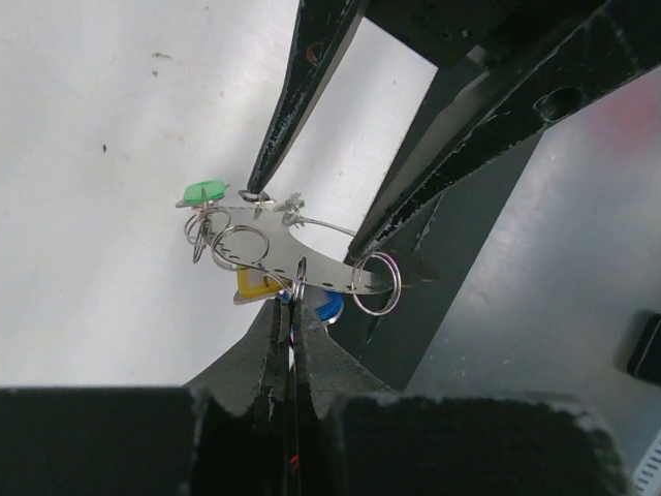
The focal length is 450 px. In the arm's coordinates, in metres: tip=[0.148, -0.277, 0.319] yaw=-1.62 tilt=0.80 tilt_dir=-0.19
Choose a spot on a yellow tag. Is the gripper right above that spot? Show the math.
Yellow tag: pixel (256, 284)
Where the gripper would land: (253, 243)
Offset right in the image ≈ -0.011 m
Offset up in the image ≈ 0.003 m
Image right, in the arm's axes = (cos(yaw), sin(yaw)) = (cos(-1.62), sin(-1.62)) = (-0.049, -0.999)
Image up, in the arm's axes = (-sin(yaw), cos(yaw)) = (0.999, -0.049)
Move = offset right * image right + offset up * image up = -0.011 * (-0.049, -0.999) + 0.003 * (0.999, -0.049) = (0.004, 0.011) m
Goal = tip + move = (0.148, -0.277) + (0.004, 0.011) = (0.152, -0.266) m
Distance to move = sqrt(0.004^2 + 0.011^2) = 0.012 m
Lined up (within 0.02 m)? 0.012 < 0.02, so yes
